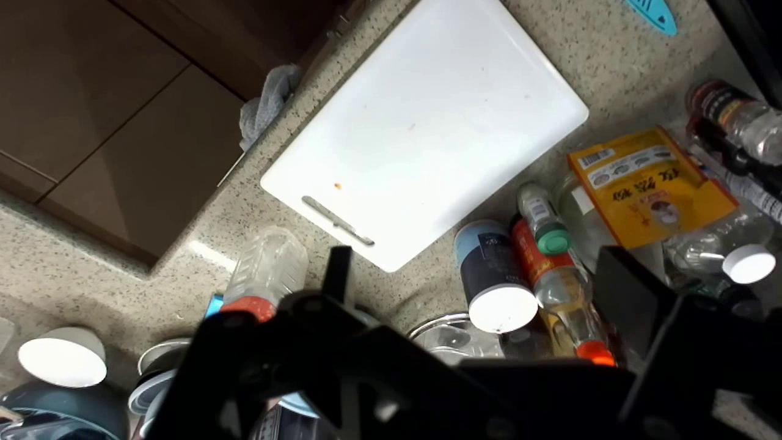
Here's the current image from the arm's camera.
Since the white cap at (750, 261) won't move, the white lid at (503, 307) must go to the right in the image to meet it.
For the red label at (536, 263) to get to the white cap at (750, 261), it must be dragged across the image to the right.
